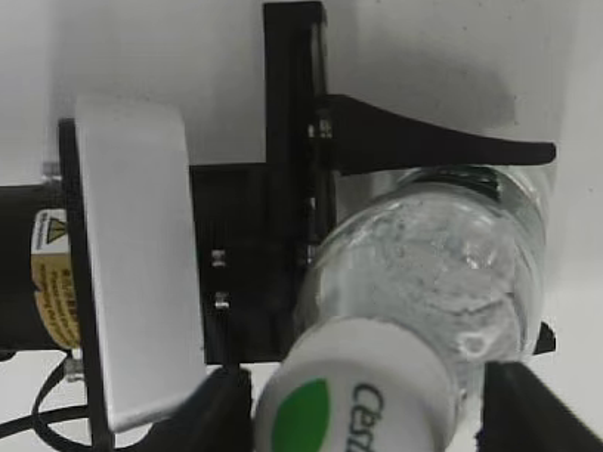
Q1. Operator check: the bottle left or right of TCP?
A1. Right

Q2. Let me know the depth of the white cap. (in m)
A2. 0.106 meters

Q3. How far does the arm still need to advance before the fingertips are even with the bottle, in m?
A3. 0.032 meters

